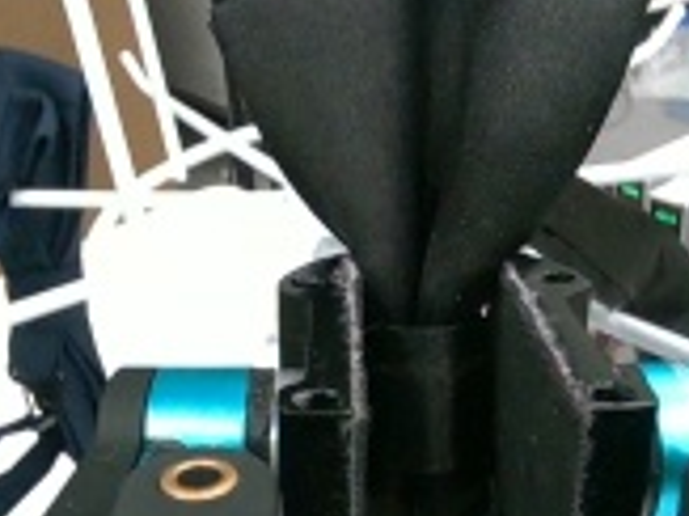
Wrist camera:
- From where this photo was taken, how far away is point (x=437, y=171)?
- About 94 mm.
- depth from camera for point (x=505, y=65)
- About 90 mm.
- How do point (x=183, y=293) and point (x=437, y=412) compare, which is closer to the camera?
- Point (x=437, y=412) is closest.
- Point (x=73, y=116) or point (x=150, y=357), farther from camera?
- The farther one is point (x=150, y=357).
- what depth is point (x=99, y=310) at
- 571 mm or so.
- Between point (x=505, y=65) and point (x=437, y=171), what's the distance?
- Estimated: 12 mm.
